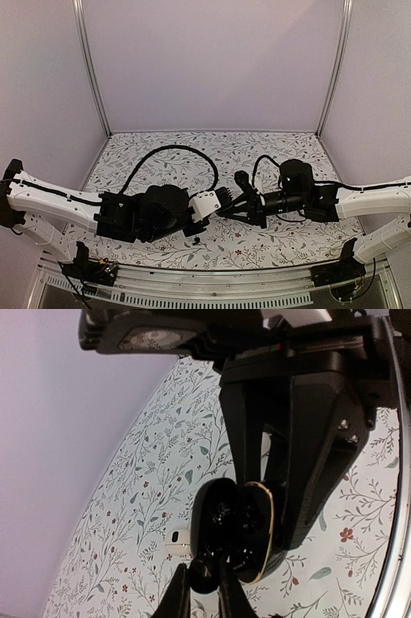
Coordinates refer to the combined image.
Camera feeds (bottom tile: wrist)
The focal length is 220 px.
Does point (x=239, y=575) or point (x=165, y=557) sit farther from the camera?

point (x=165, y=557)

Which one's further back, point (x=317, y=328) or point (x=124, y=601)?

point (x=124, y=601)

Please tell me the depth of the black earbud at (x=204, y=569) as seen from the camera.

84 millimeters

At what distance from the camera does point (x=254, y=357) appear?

99 millimeters

